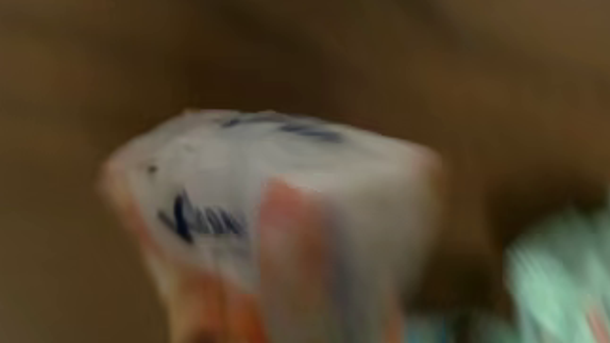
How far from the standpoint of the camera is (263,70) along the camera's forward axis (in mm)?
193

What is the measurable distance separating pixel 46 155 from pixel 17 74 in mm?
23

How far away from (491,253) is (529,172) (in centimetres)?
3.5

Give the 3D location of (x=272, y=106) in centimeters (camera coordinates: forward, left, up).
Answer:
(19.4, 1.0, 2.1)

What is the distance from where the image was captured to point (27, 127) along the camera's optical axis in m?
0.167

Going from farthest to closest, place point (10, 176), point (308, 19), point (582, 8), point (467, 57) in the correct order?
point (582, 8)
point (467, 57)
point (308, 19)
point (10, 176)

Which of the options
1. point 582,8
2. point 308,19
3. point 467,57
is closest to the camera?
point 308,19

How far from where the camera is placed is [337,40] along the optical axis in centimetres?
20.3

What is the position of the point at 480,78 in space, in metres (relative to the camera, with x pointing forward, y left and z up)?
(0.226, -0.065, 0.035)

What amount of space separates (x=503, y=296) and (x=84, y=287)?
0.146 meters

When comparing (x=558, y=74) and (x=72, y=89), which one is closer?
(x=72, y=89)

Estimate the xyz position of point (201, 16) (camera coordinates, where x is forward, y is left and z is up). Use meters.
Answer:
(0.186, 0.032, 0.048)

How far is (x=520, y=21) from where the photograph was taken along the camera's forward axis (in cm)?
23.4

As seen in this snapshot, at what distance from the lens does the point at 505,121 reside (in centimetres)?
22.9

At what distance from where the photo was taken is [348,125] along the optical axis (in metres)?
0.204

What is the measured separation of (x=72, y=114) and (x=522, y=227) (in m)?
0.163

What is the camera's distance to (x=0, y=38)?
165mm

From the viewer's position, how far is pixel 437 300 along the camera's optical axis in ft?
0.708

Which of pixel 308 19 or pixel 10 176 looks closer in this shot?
pixel 10 176

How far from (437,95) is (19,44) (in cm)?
13.5

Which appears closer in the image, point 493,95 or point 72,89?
point 72,89

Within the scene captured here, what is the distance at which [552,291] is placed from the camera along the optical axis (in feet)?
0.689

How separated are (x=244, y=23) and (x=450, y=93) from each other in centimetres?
7.9
